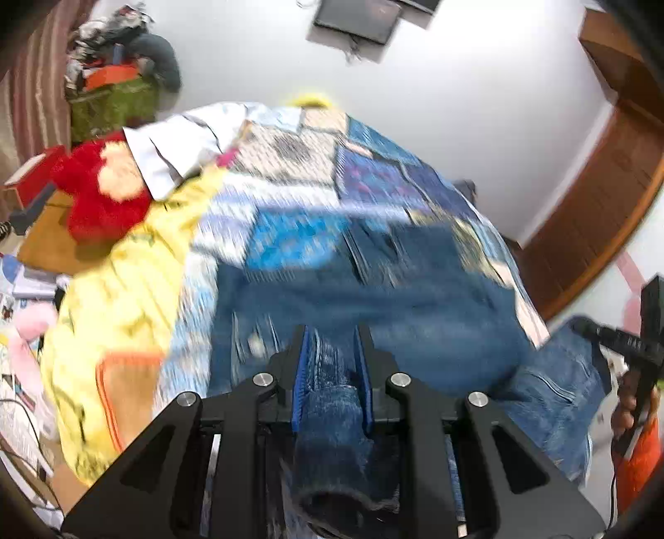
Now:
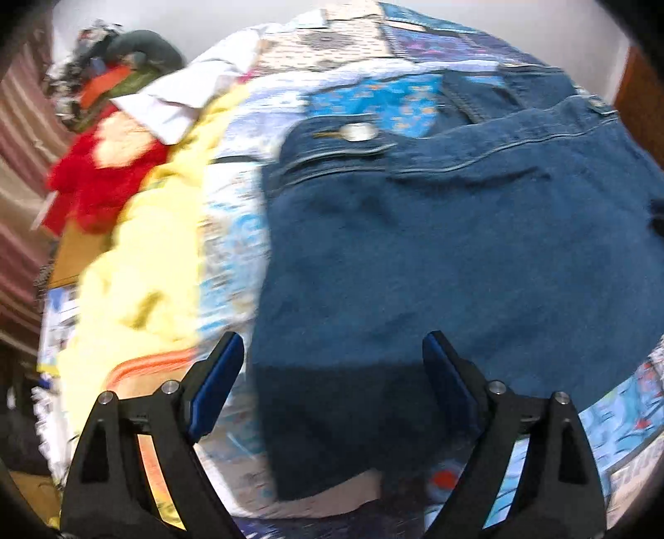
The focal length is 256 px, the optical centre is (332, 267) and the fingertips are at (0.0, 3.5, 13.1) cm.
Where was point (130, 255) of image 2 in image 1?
[130, 289]
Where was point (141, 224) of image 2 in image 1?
[136, 269]
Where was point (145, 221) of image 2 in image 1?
[140, 269]
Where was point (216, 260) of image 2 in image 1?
[186, 312]
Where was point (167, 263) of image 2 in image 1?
[157, 304]
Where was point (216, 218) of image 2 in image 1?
[189, 290]
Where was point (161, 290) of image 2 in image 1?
[149, 317]
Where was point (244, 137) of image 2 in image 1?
[212, 234]
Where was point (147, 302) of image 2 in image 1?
[137, 321]
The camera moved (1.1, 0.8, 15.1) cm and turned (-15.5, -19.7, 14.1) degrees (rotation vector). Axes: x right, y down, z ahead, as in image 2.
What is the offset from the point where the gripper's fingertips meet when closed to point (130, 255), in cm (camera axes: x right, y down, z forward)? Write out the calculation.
In image 1: (130, 289)
Lens distortion: too large to triangulate
Depth by eye: about 14.4 cm
Right of the camera: about -14.7 cm
Down from the camera: about -0.8 cm
Offset = (right, down, depth) - fingertips = (-14.7, -0.8, 14.4) - (0.0, 3.5, 13.1) = (-14.7, -4.3, 1.3) cm
Is that point where the fingertips would close? no
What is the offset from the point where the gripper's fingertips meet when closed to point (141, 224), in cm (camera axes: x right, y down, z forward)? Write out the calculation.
In image 1: (136, 269)
Lens distortion: significant, but it mostly cancels in the depth
Corrected for the turn = (136, 269) rotated by (15.5, 19.7, -14.1) degrees = (246, 235)
Shift in x = 246 - 141 = 105 px
Pixels from centre = 246 - 332 = -86 px
Depth = (focal length * move right - pixels from centre * move ahead) / shift = (256 * 1.1 - (-86) * 15.1) / 105 = (281.6 - (-1298.6)) / 105 = 1580.2 / 105 = 15.0 cm
Right of the camera: about -14.3 cm
Down from the camera: about -3.2 cm
Offset = (right, down, depth) - fingertips = (-14.3, -3.2, 15.0) - (0.0, 3.5, 13.1) = (-14.3, -6.7, 1.9) cm
Is that point where the fingertips would close? no
